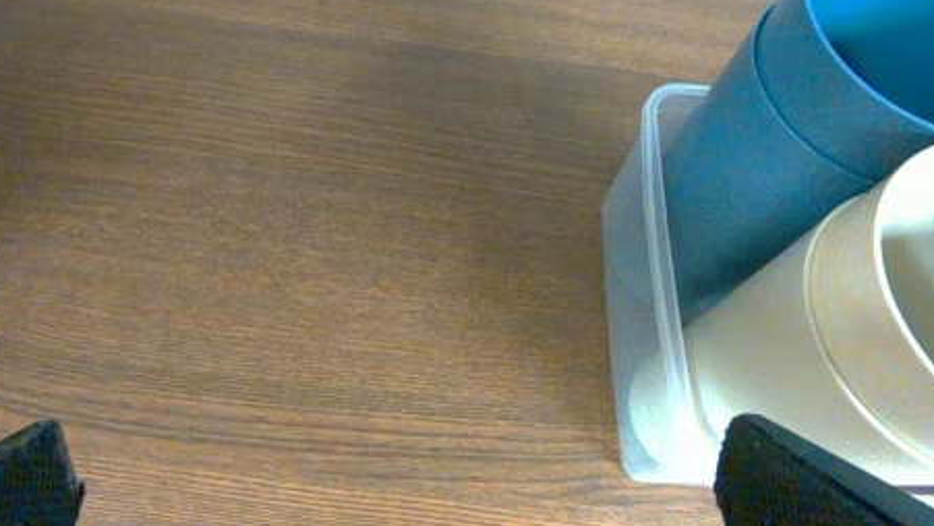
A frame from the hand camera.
1. Along the approach direction, how far is the blue cup at pixel (x=910, y=46) past the fingertips? Report lengths in m.
Roughly 0.196 m
2. left/right + up/down from the gripper's centerline to the blue cup at pixel (x=910, y=46)
Report lengths in m.
0.201 m right, 0.017 m up
